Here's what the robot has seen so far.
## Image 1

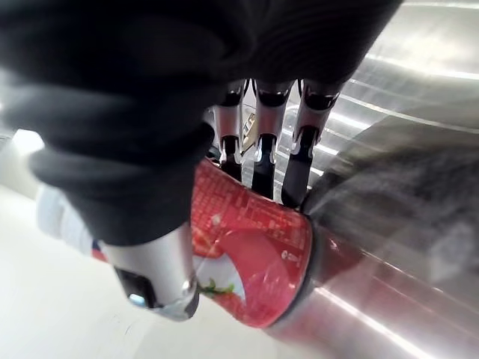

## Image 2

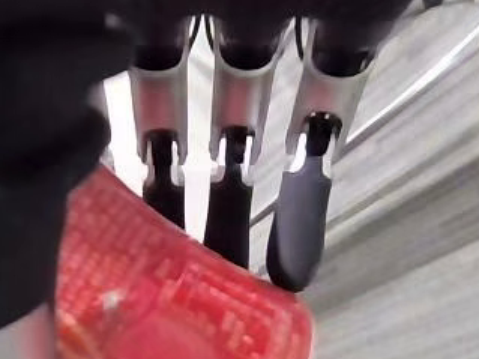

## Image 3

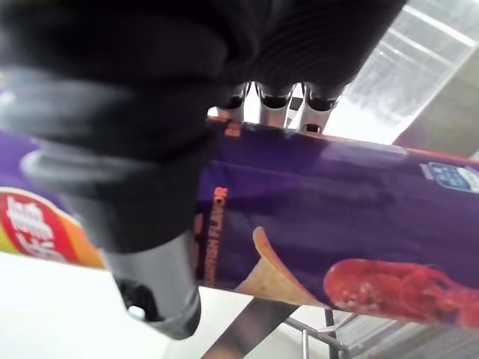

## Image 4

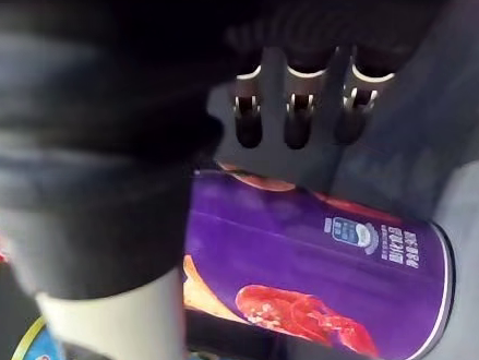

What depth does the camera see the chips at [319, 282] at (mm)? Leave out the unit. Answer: 118
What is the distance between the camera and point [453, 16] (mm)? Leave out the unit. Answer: 166
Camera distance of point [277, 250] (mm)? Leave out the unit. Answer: 119
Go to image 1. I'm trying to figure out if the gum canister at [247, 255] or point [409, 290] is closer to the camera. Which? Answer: gum canister at [247, 255]
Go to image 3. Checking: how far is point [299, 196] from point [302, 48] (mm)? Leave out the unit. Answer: 46
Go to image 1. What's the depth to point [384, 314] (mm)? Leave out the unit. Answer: 127
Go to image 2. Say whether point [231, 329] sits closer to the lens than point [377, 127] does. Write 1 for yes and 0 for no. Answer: 1
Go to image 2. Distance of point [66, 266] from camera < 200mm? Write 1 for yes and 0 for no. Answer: 1
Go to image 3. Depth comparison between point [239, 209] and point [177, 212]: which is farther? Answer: point [239, 209]
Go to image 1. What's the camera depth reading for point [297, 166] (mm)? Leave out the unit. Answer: 143
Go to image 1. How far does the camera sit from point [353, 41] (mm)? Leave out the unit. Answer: 66
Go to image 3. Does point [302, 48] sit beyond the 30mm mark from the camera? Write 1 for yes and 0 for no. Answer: 1
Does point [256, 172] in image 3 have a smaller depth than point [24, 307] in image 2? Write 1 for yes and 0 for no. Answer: 0
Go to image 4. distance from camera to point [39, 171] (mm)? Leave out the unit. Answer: 49
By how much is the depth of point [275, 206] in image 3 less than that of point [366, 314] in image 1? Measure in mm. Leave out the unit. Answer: 47
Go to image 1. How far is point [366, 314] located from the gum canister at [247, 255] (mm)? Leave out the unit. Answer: 84
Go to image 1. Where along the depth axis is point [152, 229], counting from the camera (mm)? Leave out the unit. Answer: 65
